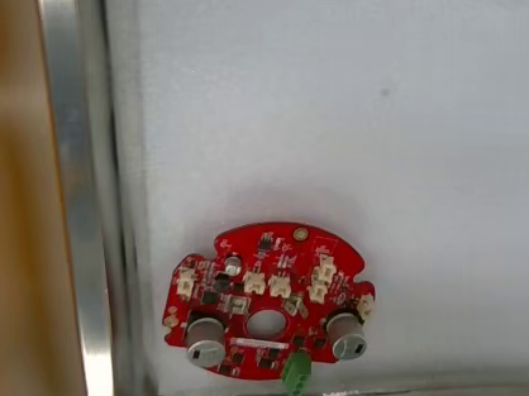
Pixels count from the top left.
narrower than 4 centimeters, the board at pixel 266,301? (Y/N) N
